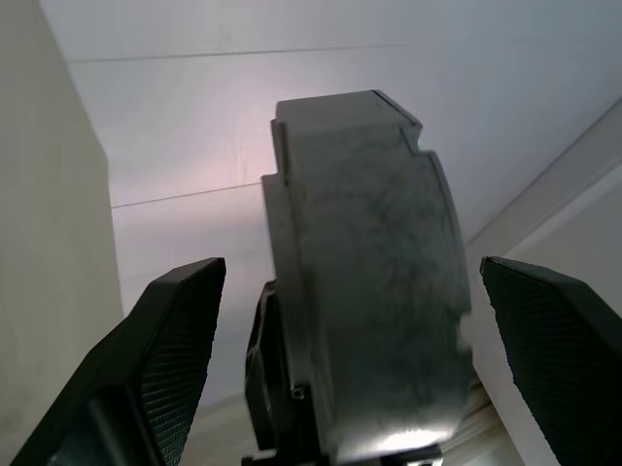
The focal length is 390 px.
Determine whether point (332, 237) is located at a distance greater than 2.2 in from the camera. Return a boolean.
True

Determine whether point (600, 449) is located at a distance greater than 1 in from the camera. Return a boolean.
True

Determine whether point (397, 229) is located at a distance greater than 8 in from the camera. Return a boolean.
False

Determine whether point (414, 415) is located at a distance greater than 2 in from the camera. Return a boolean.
True

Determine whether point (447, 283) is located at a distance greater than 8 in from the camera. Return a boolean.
False

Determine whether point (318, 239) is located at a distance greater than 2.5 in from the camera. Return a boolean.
True

